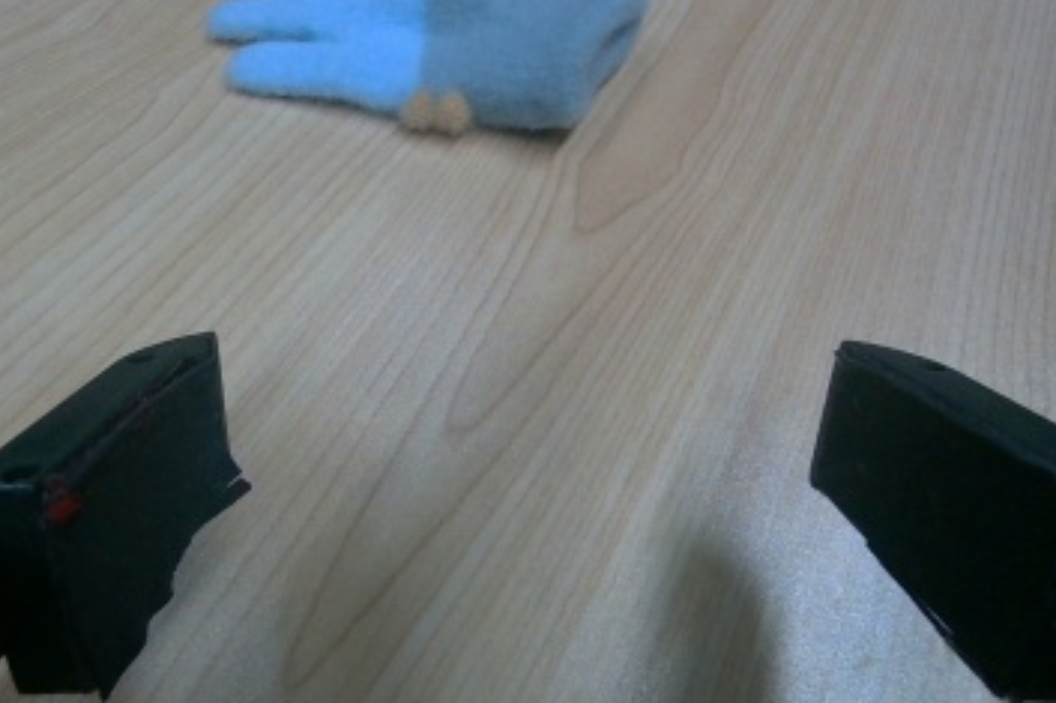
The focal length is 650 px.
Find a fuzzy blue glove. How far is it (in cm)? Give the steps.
Pixel: (450, 55)
Endpoints: (231, 59), (623, 59)
Span in pixels = 623 - 231 = 392 px
Actual span ≈ 11.2 cm
Distance from the camera = focal length * actual span / span in pixels = 650 * 11.2 / 392 = 18.6 cm
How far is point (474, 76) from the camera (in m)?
0.17
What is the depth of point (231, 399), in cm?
12.9
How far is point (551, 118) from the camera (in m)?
0.16
